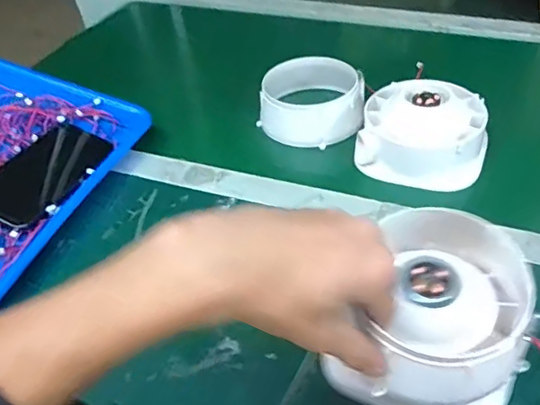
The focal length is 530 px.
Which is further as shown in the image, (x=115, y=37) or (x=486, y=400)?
(x=115, y=37)

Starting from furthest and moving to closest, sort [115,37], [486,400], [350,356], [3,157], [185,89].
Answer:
1. [185,89]
2. [115,37]
3. [3,157]
4. [486,400]
5. [350,356]

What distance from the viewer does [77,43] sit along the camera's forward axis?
94.7cm

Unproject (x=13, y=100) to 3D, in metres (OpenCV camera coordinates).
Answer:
(-0.295, -0.118, 0.656)

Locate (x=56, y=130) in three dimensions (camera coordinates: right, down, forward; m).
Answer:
(-0.237, -0.079, 0.626)

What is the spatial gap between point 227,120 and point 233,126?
0.02 meters

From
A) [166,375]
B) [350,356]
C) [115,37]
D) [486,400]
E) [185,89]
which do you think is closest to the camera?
[350,356]

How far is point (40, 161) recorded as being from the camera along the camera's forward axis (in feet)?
2.05

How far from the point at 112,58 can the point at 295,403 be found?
80.2cm

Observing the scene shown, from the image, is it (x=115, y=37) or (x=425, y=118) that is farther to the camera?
(x=115, y=37)

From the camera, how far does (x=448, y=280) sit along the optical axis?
1.161 feet

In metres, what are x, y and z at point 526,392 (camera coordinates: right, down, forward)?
(0.181, 0.135, 0.352)

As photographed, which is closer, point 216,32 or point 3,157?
point 3,157

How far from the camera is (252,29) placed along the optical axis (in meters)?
1.09

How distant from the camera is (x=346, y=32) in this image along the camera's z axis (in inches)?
42.86

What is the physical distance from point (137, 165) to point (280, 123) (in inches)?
6.49

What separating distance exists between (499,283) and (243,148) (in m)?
0.84

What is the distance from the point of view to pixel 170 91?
1083 millimetres

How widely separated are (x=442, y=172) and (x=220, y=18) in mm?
684

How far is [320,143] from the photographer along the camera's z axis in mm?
601

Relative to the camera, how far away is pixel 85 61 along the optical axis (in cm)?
96.8

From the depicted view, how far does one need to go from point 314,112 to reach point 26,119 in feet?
1.06

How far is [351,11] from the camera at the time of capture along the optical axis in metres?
0.83
